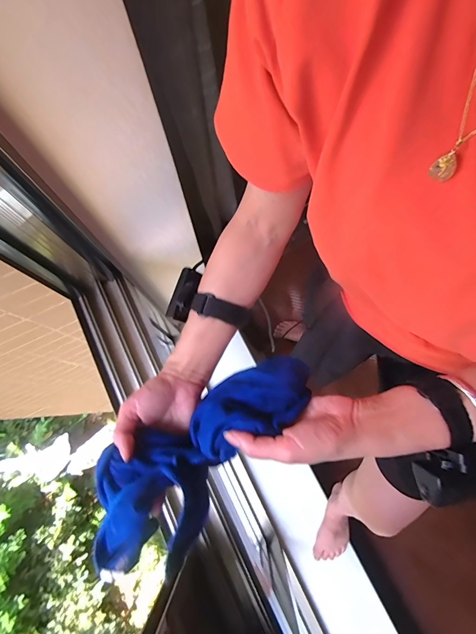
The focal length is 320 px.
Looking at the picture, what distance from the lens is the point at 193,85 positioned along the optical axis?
72.0 cm

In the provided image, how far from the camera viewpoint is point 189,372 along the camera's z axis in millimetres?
369

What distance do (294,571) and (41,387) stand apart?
101.7cm

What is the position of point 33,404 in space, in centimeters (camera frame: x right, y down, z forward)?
(-82.7, 35.3, 128.8)

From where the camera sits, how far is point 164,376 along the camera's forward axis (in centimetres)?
36.4

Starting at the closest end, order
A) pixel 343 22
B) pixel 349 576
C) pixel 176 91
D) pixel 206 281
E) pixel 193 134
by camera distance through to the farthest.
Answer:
1. pixel 343 22
2. pixel 206 281
3. pixel 176 91
4. pixel 193 134
5. pixel 349 576

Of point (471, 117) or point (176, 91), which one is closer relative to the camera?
point (471, 117)

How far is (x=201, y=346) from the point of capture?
1.227ft

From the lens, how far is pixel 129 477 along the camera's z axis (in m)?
0.299

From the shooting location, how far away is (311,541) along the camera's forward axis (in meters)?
0.965

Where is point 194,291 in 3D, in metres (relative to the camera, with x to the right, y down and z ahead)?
(-0.053, -0.031, 0.392)

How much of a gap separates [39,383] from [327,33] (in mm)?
1223

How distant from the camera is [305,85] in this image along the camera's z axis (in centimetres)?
17.4

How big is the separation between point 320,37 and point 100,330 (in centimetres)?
58.0

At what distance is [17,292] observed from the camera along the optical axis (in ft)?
1.863

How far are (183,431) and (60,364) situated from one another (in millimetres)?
801

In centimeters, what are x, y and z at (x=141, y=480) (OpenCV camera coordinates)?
(-9.0, 15.3, 29.7)

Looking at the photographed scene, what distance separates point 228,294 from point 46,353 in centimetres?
72.0

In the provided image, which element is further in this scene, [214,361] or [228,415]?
[214,361]

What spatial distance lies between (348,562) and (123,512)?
37.03 inches

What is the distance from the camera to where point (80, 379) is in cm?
126.6

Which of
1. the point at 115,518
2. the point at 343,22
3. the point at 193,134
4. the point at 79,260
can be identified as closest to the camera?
the point at 343,22

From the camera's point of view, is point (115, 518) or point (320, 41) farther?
point (115, 518)
